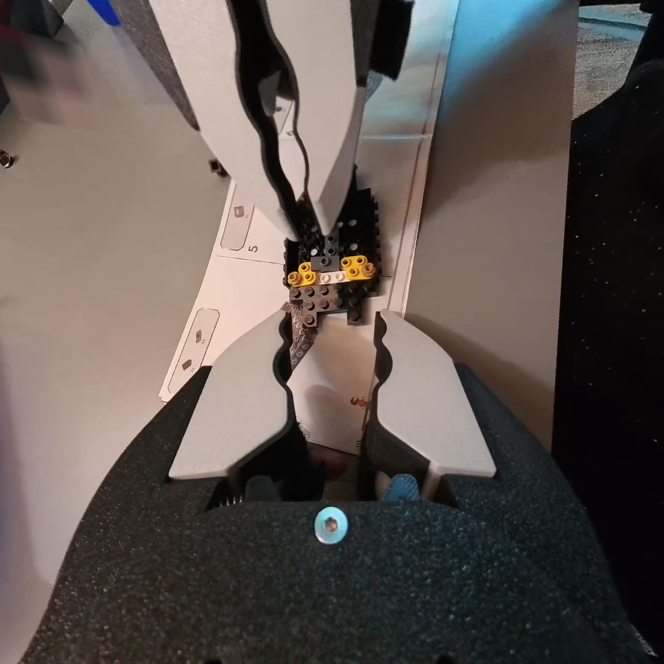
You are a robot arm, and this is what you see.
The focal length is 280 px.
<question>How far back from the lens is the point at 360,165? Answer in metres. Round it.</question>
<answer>0.18 m</answer>
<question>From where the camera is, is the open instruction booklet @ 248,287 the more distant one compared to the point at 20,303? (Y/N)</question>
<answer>N</answer>
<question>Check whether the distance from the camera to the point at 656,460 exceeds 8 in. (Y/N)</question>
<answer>N</answer>
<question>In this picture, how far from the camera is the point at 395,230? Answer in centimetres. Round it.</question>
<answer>16 cm</answer>
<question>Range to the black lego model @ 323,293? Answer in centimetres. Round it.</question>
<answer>15 cm</answer>
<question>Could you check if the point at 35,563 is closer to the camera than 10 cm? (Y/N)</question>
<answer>N</answer>
